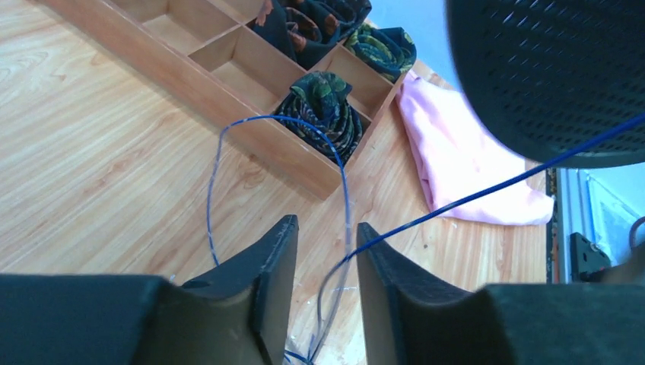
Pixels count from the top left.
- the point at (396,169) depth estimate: 39.7 cm
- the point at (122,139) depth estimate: 26.7 cm
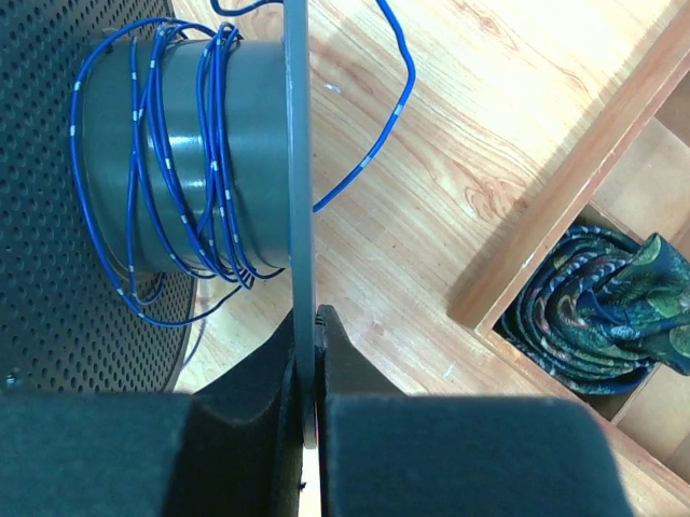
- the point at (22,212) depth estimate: 10.8 cm
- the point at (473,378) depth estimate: 28.3 cm
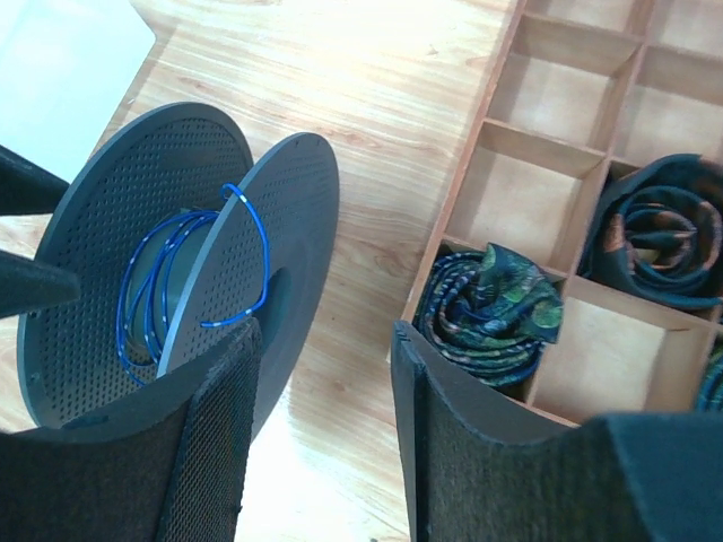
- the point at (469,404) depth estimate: 8.4 cm
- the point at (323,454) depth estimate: 34.8 cm
